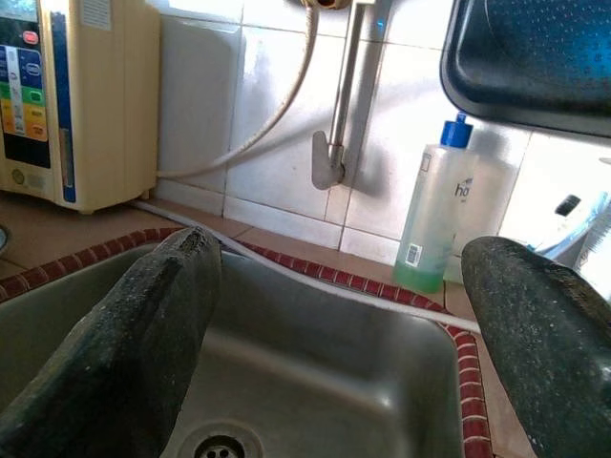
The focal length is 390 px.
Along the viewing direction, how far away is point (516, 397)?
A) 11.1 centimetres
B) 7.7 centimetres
B

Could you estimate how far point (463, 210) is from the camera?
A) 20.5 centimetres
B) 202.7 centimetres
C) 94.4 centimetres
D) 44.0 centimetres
D

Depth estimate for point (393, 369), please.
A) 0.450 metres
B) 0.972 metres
A

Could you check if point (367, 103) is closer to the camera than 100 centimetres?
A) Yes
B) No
A

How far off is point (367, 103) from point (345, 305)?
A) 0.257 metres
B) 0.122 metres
A

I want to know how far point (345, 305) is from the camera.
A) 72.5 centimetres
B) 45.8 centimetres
B

